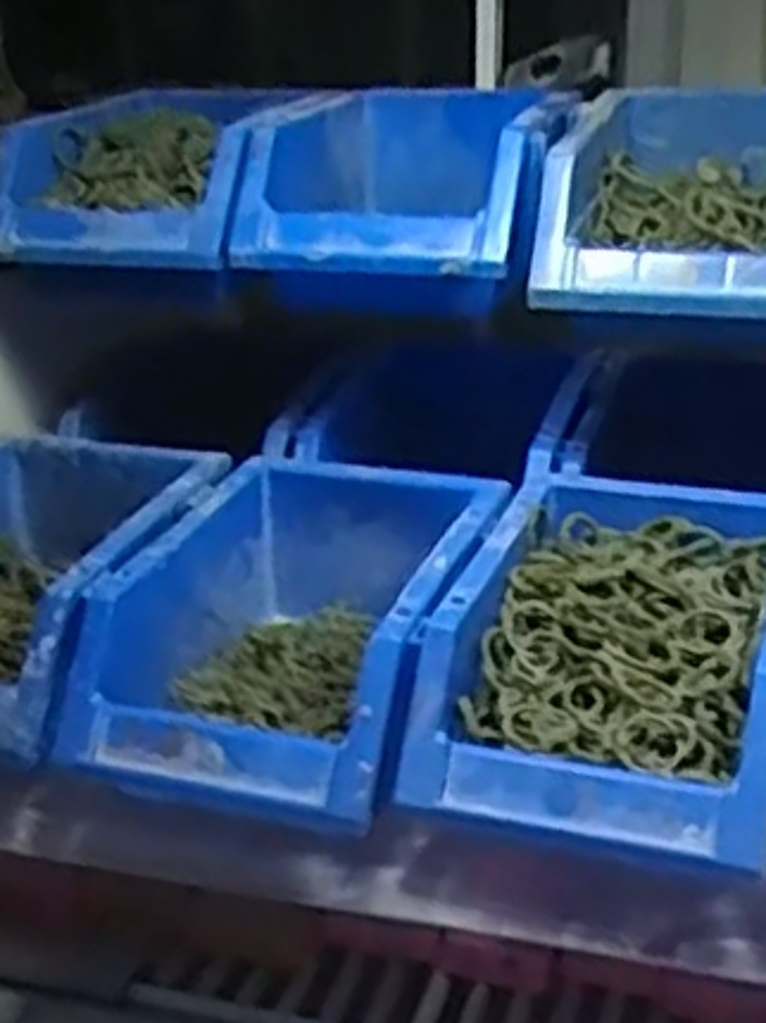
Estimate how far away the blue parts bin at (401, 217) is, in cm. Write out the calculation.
Opposite edges: (234, 206), (536, 206)
Physical size ~ 14.2 cm
Size in pixels = 536 - 234 = 302 px
Focal length ~ 1440 px
Distance from the camera = focal length * physical size / size in pixels = 1440 * 14.2 / 302 = 67.7 cm
